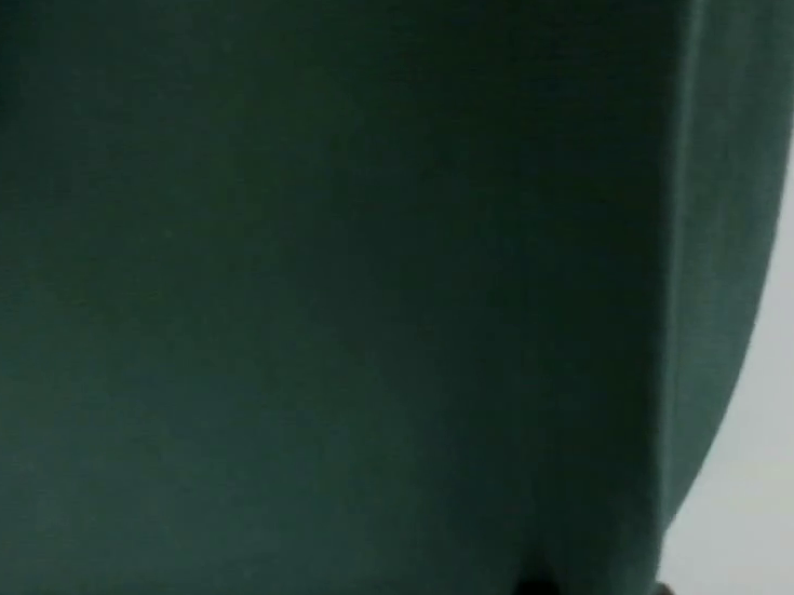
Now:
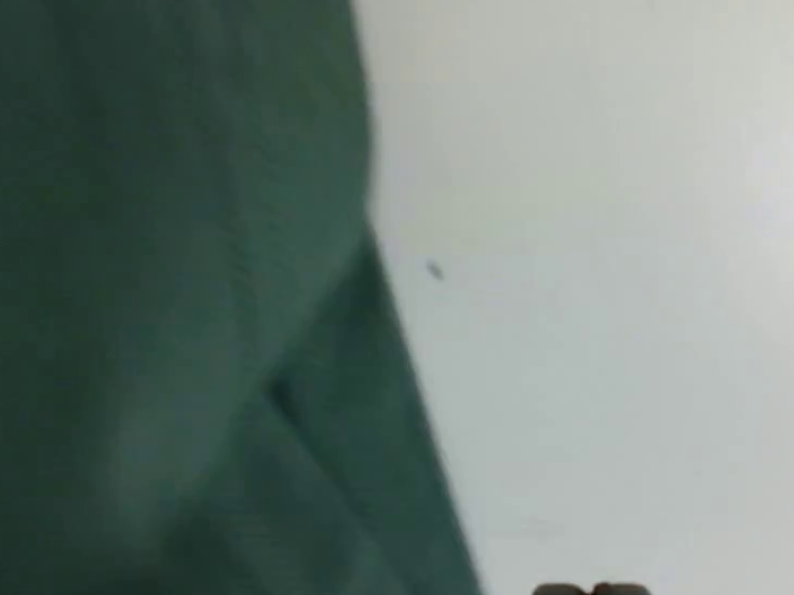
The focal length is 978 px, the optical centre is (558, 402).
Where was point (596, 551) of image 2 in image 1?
out of view
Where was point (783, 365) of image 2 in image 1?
out of view
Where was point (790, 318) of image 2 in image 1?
out of view
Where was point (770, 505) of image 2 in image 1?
out of view
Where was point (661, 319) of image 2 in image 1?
out of view
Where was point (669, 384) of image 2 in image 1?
out of view
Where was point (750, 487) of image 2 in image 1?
out of view
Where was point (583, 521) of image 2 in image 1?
out of view
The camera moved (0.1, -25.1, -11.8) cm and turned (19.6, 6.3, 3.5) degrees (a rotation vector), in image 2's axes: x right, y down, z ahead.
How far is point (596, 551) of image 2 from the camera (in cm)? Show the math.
Same point in image 1: out of view, so can't triangulate
Estimated depth ≈ 17.7 cm
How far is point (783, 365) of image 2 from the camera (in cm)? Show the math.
Same point in image 1: out of view, so can't triangulate
Estimated depth ≈ 17.4 cm
